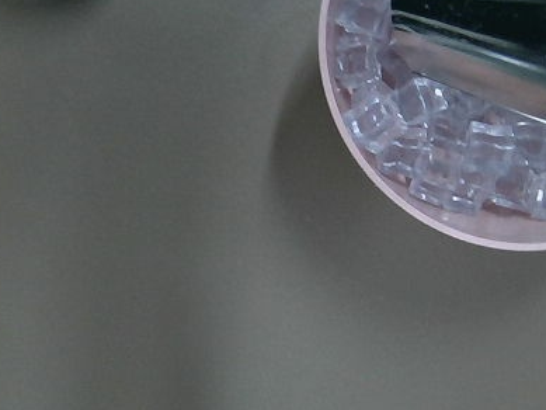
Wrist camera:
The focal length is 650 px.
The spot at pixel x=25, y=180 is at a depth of 0.388 m.
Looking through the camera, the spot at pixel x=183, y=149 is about 0.390 m away.
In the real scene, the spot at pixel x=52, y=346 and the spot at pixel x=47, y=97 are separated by 0.147 m, point to point.
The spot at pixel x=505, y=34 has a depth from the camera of 0.298 m.
